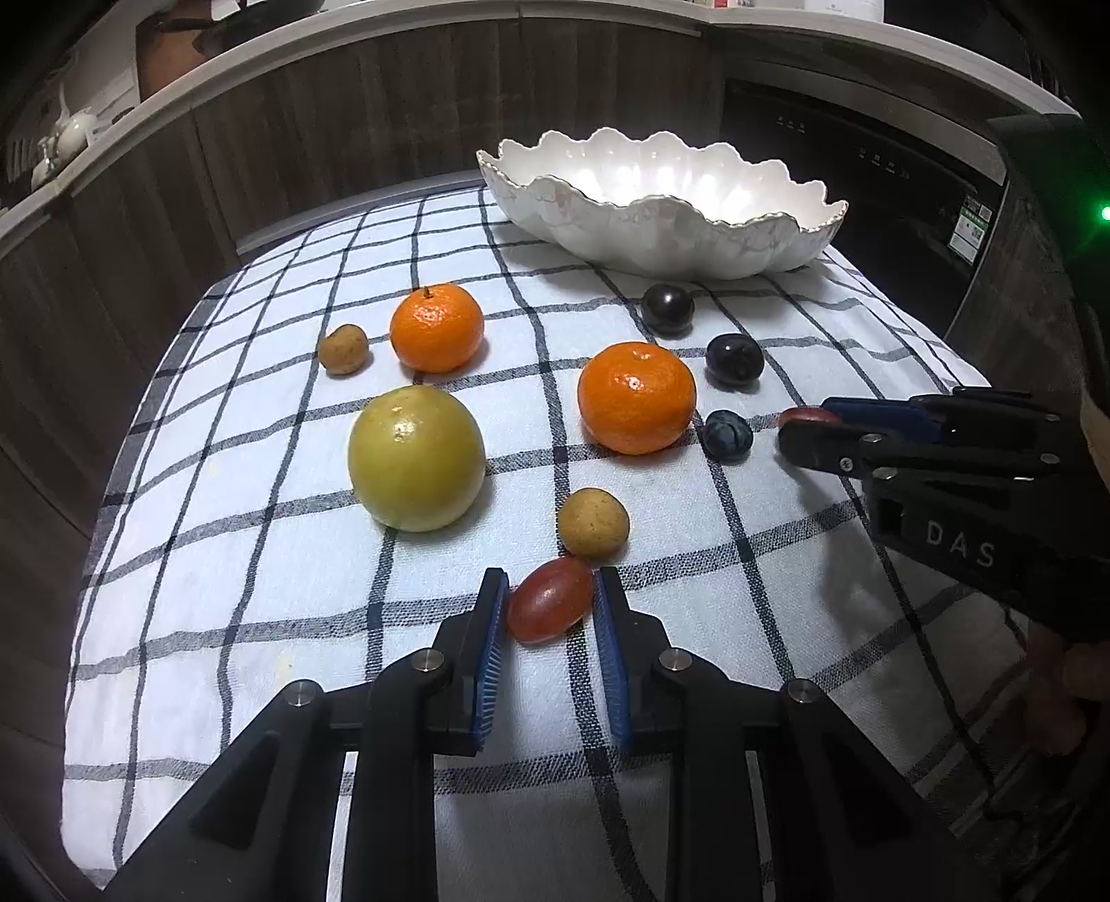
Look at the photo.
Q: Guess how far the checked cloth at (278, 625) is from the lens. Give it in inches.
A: 4.7
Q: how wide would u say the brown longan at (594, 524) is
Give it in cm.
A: 2.2
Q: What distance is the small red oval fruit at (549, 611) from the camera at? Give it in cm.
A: 11.0
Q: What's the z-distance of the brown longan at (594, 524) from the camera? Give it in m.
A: 0.125
